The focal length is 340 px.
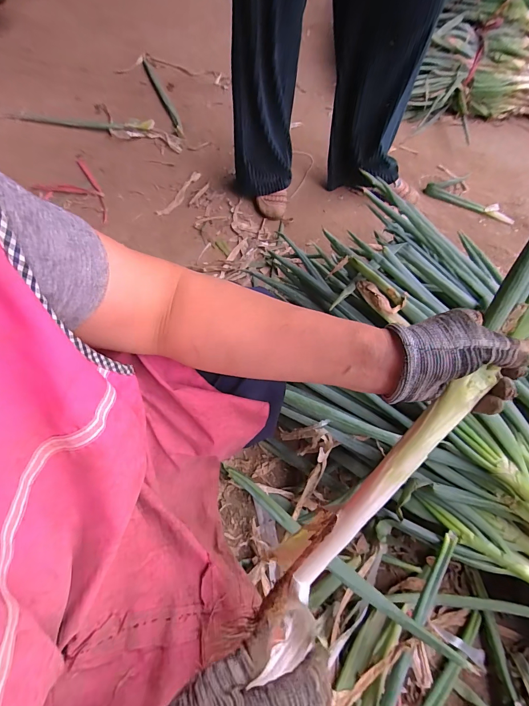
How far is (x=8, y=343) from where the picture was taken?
0.18 meters

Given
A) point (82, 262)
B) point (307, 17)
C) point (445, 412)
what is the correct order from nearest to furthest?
point (82, 262), point (445, 412), point (307, 17)

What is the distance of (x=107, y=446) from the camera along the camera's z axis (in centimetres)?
23.6

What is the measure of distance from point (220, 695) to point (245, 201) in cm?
103.4

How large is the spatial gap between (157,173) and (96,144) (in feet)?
0.79

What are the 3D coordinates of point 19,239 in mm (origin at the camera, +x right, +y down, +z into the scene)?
(-132, -61, 180)

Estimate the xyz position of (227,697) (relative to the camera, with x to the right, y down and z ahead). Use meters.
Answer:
(-0.027, 0.253, 0.247)

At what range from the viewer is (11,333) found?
0.586 feet

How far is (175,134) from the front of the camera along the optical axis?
1117 millimetres

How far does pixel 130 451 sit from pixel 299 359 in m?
0.16

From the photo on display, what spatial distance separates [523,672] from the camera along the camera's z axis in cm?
54.8

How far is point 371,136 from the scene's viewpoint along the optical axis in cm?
87.6

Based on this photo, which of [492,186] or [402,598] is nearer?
[402,598]

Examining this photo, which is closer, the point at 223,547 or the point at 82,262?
the point at 82,262

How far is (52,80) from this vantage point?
1.25 metres

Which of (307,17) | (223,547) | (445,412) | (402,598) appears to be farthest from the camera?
(307,17)

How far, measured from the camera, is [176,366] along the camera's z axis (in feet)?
1.14

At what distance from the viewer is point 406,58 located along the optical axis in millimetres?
744

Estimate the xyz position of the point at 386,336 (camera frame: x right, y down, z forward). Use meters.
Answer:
(0.094, -0.012, 0.257)

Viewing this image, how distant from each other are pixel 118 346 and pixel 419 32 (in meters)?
0.90

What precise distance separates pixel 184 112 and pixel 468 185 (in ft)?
3.26

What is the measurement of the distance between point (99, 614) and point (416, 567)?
1.816ft

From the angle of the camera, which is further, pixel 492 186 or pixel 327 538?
pixel 492 186
